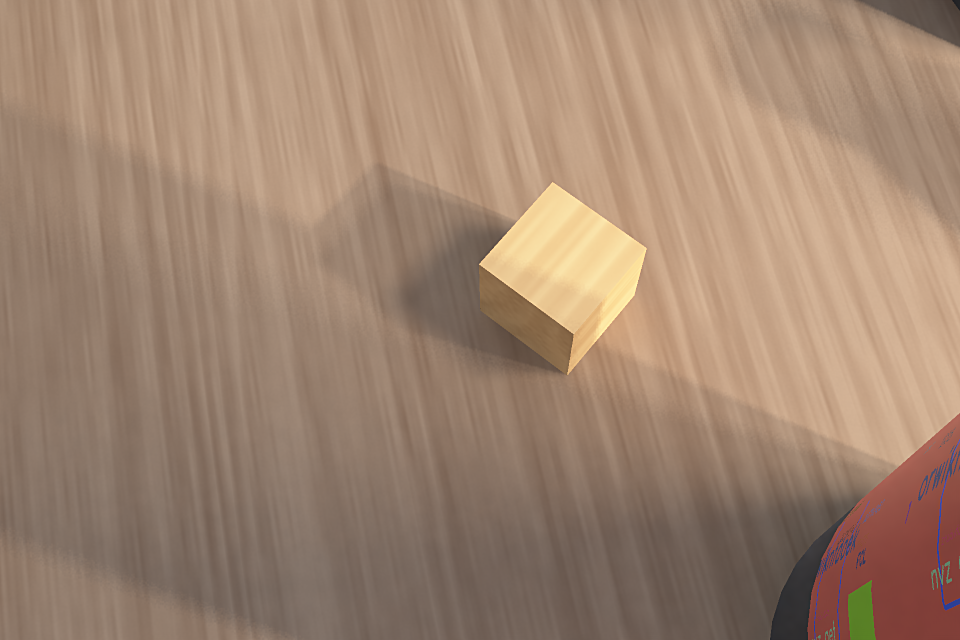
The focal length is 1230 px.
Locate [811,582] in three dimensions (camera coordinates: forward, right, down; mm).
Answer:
(263, 71, 56)

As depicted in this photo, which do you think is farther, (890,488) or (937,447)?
(890,488)

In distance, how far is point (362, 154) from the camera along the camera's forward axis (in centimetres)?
34.5

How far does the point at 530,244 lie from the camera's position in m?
0.301

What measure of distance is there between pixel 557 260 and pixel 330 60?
0.342 ft

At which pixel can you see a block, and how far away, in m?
(559, 277), 0.298 m

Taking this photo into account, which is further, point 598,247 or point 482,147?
point 482,147

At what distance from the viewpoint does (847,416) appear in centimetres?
31.4

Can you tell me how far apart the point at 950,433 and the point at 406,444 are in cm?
15.0

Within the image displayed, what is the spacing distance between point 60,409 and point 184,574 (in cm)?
5.6

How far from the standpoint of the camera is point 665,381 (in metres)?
0.318

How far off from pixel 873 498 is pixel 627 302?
0.339 feet

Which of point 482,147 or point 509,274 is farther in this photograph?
point 482,147

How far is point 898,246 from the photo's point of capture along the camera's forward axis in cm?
33.2

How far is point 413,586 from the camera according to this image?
299mm

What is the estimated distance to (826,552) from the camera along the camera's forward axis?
258 mm

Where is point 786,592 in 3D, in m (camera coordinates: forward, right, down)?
(0.290, 0.072, 0.064)

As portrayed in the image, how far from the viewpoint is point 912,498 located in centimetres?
20.0
